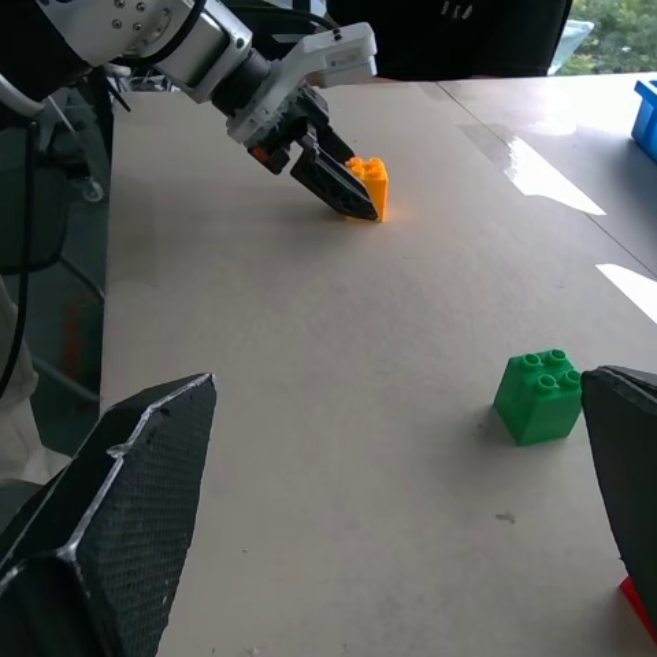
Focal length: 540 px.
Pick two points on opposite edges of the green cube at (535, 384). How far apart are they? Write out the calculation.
True size ≈ 4.8 cm
Edges: (530, 354), (545, 442)
Apparent size = √((545 - 530)² + (442 - 354)²) = 89 px
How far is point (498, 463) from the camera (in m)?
0.272
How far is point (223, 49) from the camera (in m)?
0.345
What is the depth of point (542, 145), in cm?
56.2
